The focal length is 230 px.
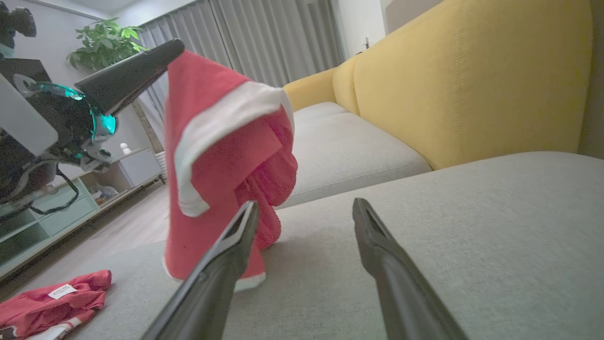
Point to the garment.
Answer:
[222,156]

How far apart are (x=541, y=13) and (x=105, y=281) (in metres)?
0.911

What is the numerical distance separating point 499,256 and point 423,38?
54.8 centimetres

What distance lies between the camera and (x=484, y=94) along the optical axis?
1.532 feet

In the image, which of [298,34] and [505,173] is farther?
[298,34]

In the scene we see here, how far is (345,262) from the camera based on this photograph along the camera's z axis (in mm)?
274

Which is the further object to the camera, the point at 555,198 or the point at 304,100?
the point at 304,100

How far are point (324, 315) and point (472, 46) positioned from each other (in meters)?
0.555

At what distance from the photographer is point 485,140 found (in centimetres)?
50.2

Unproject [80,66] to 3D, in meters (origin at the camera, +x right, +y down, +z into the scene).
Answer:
(-2.506, -1.393, 2.503)

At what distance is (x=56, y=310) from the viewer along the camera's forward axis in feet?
1.010

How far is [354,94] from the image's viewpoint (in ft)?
5.152

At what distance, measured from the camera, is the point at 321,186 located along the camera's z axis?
24.31 inches

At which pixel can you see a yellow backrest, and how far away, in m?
[472,80], 0.464 m

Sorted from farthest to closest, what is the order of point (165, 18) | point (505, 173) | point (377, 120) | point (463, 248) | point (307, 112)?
1. point (165, 18)
2. point (307, 112)
3. point (377, 120)
4. point (505, 173)
5. point (463, 248)

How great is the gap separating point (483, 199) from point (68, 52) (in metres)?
3.807

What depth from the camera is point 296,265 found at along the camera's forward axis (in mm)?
294

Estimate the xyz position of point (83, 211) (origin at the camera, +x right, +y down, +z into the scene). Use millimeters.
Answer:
(-1841, 182, 1895)

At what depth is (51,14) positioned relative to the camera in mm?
2262
